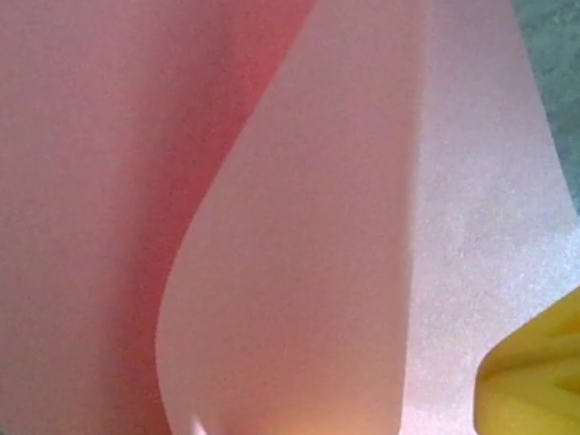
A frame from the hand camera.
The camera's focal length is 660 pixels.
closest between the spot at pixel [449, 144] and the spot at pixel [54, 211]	the spot at pixel [54, 211]
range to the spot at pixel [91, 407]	3.2 inches
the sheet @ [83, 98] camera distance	2.9 inches
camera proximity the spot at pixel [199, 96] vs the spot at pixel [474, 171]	the spot at pixel [199, 96]
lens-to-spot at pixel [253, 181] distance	3.5 inches
